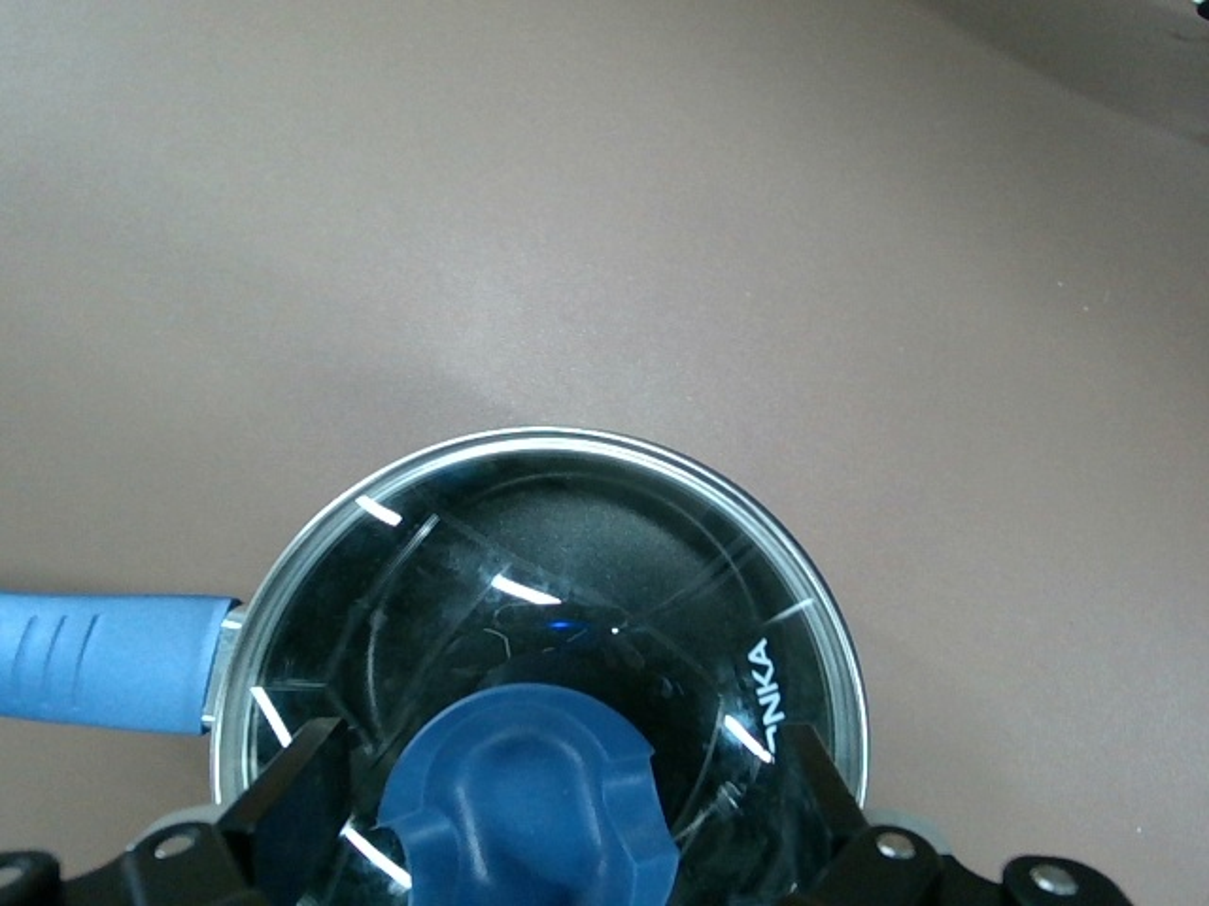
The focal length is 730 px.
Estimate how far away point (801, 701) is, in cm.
19.7
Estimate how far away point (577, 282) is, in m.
0.287
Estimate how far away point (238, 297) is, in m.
0.283
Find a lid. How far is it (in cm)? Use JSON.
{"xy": [586, 561], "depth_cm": 23.1}
